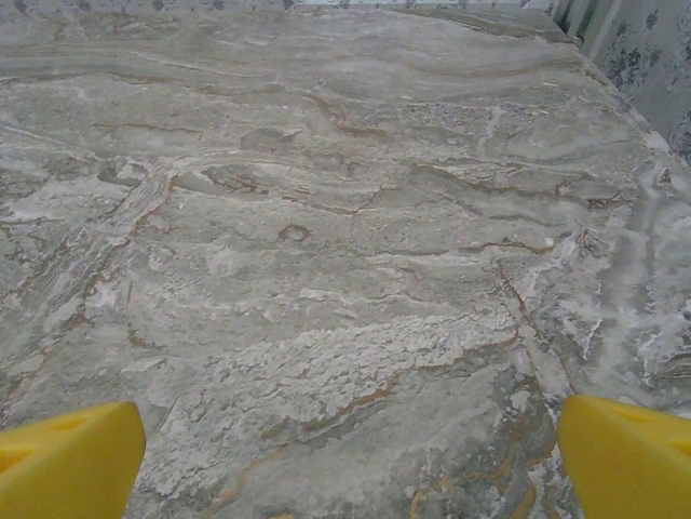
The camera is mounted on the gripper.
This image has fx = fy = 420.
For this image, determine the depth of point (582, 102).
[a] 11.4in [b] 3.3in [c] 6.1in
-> a
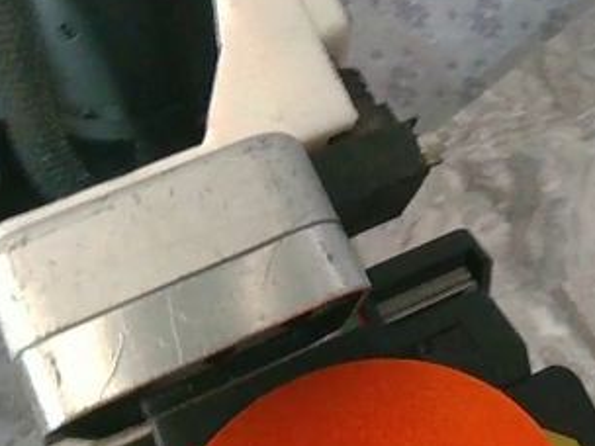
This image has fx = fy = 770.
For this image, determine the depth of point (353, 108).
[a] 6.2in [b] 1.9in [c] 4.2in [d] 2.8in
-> c
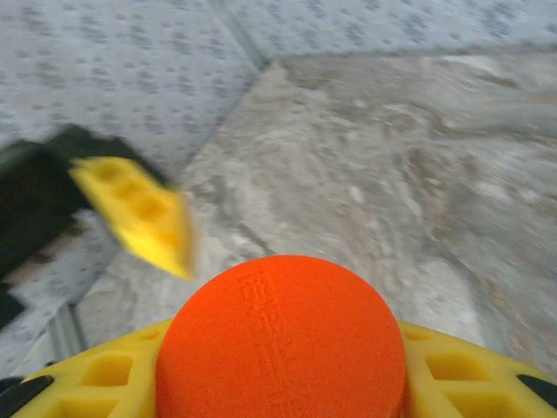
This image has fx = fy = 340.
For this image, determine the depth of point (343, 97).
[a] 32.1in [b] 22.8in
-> b
